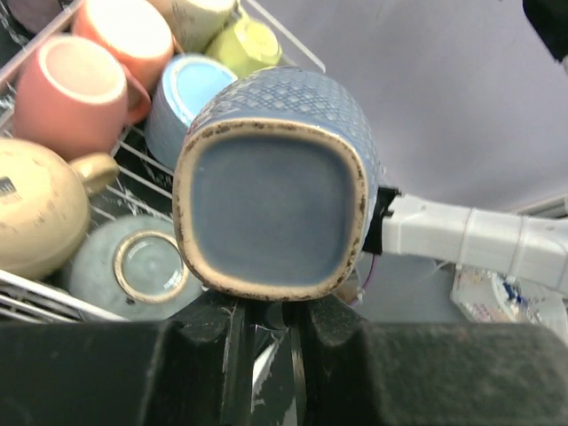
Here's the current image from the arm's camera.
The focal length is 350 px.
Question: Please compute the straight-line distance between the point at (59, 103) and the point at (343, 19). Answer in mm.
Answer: Best guess: 489mm.

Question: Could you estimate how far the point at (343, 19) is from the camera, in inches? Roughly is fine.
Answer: 23in from the camera.

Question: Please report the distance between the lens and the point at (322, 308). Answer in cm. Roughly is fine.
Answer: The depth is 9cm.

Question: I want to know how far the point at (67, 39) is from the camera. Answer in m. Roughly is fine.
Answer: The camera is 0.25m from the point at (67, 39).

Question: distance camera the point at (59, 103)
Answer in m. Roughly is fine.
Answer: Close to 0.24m.

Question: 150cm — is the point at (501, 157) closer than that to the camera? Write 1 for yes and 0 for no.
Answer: 1

